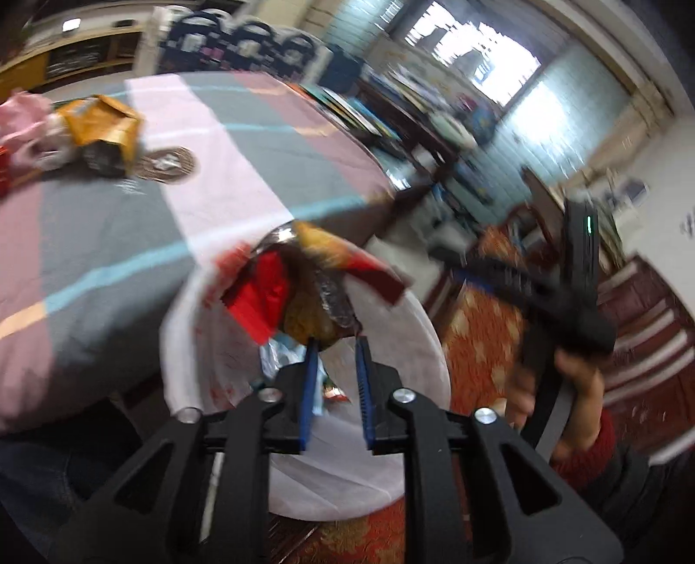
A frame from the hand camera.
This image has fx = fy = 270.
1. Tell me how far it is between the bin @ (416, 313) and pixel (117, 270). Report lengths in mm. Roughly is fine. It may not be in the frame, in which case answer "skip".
Somewhere around 314 mm.
